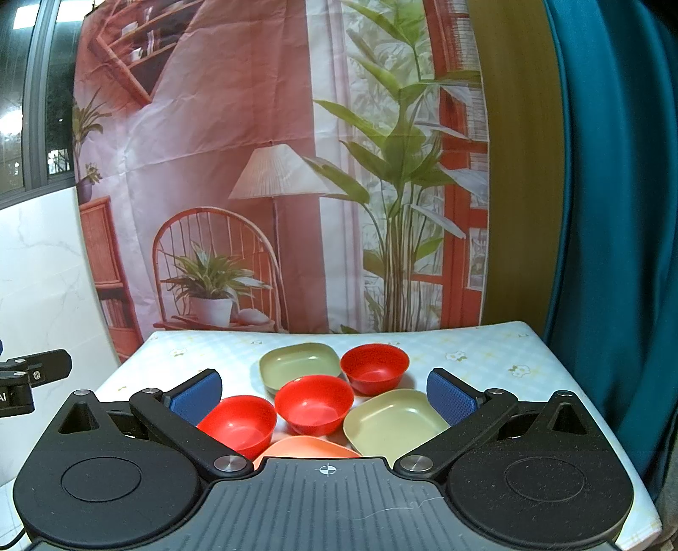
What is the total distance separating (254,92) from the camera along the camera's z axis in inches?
24.99

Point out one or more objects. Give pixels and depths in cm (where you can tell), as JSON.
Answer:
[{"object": "blue curtain", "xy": [615, 212]}, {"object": "orange plate", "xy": [307, 449]}, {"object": "red bowl", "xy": [375, 368], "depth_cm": 56.9}, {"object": "printed backdrop", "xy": [276, 148], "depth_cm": 68.1}, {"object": "green plate", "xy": [299, 365], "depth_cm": 62.5}, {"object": "flowered tablecloth", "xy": [487, 352], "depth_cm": 59.9}]

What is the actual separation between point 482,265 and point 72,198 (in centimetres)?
133.9

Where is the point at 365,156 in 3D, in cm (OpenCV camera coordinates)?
(9.1, -31.2, 65.5)

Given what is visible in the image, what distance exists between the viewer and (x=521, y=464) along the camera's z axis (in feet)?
0.162

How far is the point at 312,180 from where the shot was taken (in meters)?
0.698

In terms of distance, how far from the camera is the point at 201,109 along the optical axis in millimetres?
671

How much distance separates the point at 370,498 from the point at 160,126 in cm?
94.8

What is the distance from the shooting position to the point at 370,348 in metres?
0.577

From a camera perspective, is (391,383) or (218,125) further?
(218,125)

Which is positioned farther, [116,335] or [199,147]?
[116,335]

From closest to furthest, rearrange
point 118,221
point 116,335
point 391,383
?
point 391,383 → point 118,221 → point 116,335

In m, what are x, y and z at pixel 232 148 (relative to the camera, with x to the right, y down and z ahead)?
(-0.224, -0.363, 0.699)

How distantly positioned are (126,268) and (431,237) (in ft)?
3.002

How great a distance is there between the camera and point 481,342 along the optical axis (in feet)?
2.095

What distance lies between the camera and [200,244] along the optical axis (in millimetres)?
812

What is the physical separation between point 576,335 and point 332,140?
681 millimetres

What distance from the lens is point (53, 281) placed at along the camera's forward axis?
858 mm
